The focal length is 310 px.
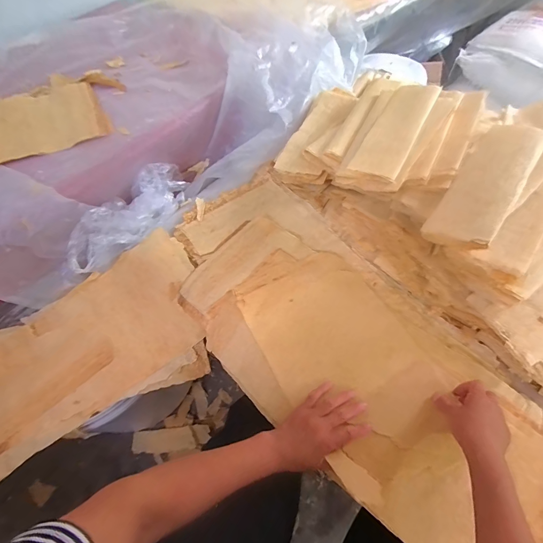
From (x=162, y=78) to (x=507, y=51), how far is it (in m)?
1.512

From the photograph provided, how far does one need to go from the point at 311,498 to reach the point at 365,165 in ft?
3.102

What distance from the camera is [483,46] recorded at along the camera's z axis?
4.738ft

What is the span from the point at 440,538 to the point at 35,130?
130.7 centimetres

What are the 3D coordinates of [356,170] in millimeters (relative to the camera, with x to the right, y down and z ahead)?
(160, -191, 584)

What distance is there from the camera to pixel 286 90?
33.62 inches

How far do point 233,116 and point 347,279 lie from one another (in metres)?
0.578

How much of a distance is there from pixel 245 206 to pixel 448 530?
72.1 cm

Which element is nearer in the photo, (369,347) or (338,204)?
(369,347)

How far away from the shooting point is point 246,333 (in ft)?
2.041

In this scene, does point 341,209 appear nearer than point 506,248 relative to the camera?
No

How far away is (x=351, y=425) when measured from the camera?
0.515 metres

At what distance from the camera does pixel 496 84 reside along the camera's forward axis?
1.435m

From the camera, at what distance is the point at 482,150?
54.5cm

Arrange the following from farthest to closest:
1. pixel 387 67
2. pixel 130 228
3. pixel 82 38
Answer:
pixel 387 67, pixel 82 38, pixel 130 228

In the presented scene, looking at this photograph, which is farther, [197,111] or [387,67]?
[387,67]

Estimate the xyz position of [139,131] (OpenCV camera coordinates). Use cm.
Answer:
(-35.1, -37.1, 82.4)

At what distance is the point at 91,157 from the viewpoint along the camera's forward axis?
773mm

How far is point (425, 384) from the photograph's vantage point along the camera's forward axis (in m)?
0.550

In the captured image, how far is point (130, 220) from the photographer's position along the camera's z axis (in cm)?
74.8

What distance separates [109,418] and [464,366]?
0.742m

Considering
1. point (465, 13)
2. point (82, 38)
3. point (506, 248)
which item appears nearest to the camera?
point (506, 248)

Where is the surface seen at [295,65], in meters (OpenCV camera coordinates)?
(0.067, -0.568, 0.857)
